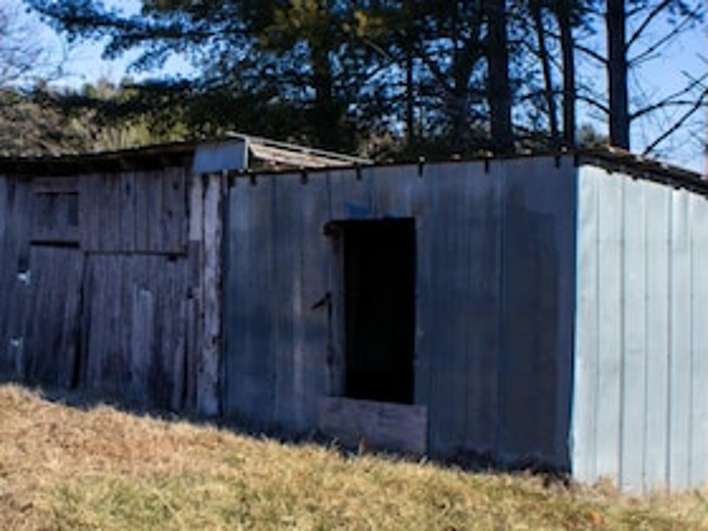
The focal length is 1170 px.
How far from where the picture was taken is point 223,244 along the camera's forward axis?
1169cm

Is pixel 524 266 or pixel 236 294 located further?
pixel 236 294

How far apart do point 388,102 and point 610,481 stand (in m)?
10.8

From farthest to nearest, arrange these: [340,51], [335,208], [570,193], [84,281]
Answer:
[340,51] > [84,281] > [335,208] > [570,193]

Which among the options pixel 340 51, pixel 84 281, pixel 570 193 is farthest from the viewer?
pixel 340 51

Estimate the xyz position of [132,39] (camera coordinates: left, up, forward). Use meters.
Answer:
(3.89, 4.00, 20.15)

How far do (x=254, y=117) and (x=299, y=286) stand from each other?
8.91 meters

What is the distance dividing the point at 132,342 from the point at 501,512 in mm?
6161

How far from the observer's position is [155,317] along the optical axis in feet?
40.8

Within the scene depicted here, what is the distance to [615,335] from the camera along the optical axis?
9370mm

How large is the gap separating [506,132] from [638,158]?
977 centimetres

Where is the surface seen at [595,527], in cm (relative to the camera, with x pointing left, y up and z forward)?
(-140, -154, 729)

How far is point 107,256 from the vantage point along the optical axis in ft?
42.6

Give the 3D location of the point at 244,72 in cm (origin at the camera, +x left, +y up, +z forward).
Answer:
(185, 328, 1959)

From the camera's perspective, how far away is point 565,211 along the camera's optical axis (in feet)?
29.8

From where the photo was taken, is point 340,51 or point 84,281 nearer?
point 84,281

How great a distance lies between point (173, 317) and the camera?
12258 mm

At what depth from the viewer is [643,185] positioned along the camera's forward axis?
31.8 feet

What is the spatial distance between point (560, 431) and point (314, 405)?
2642mm

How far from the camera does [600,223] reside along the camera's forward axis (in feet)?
30.2

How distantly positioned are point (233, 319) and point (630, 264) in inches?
156

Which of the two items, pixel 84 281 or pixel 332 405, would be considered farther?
pixel 84 281

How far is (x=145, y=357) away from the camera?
12532mm
